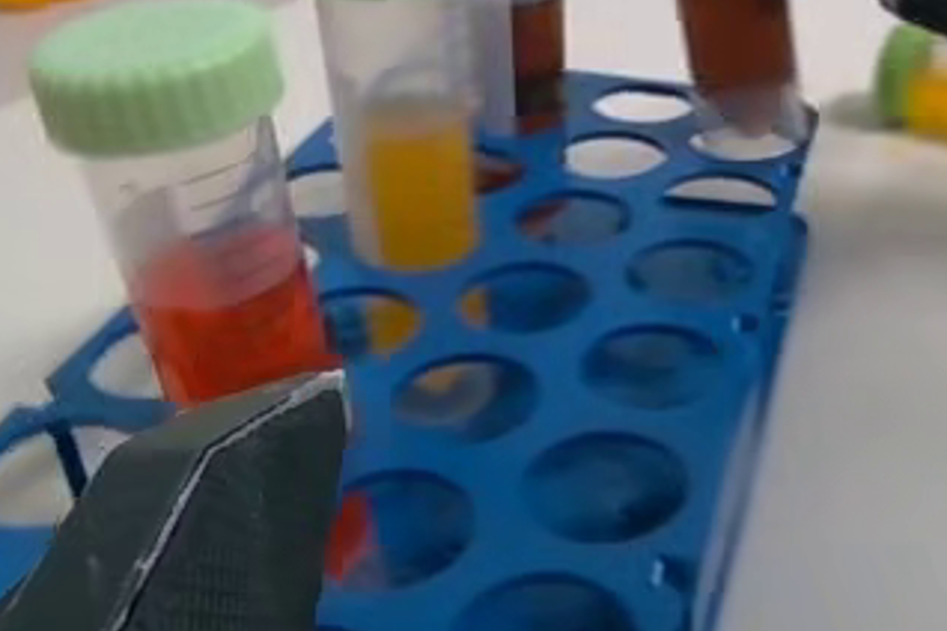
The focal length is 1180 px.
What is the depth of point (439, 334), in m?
0.236
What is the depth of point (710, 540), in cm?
18.6
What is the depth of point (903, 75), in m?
0.392
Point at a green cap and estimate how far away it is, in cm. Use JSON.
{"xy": [156, 75], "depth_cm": 16.3}
